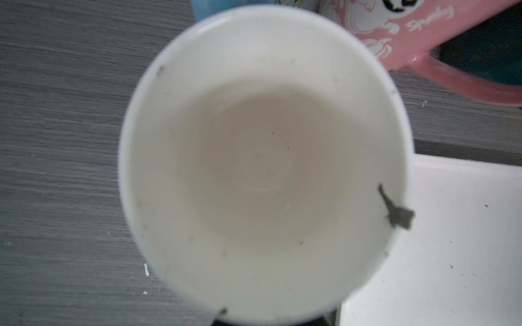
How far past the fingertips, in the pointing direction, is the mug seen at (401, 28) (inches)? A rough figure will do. The forward distance from the fingertips along the gripper's axis to the mug seen at (401, 28) is 2 inches.
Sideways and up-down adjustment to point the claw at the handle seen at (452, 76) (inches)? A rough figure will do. Pointing the fingers straight at the handle seen at (452, 76) calls for a shift of 4 inches to the right and 3 inches up.
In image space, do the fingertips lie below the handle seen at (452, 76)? Yes.
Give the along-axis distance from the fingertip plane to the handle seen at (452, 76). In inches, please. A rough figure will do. Depth-wise, along the approach, the handle seen at (452, 76) lies in front of the fingers by 2 inches.
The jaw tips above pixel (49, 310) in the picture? Yes.
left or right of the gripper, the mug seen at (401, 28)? In this image, the mug seen at (401, 28) sits on the gripper's right.
